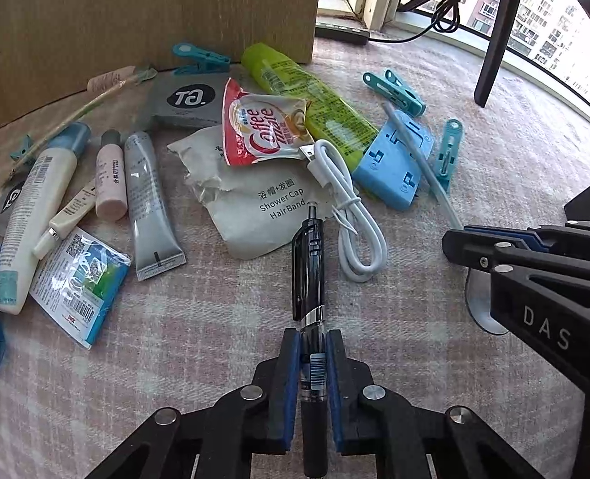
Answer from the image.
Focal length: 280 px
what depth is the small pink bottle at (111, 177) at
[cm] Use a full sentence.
Along the camera's viewing axis, the small pink bottle at (111, 177) is 13.9 centimetres out.
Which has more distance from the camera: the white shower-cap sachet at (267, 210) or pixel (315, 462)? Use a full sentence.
Of pixel (315, 462) and the white shower-cap sachet at (267, 210), the one sitting further away is the white shower-cap sachet at (267, 210).
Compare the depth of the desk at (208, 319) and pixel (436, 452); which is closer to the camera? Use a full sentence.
Comparing how far the desk at (208, 319) and pixel (436, 452) are from the camera, the nearer is pixel (436, 452).
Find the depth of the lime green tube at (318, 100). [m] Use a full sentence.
The lime green tube at (318, 100) sits 0.177 metres from the camera.
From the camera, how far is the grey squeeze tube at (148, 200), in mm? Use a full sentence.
Looking through the camera, the grey squeeze tube at (148, 200) is about 143 millimetres away.
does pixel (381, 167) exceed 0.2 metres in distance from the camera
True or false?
false
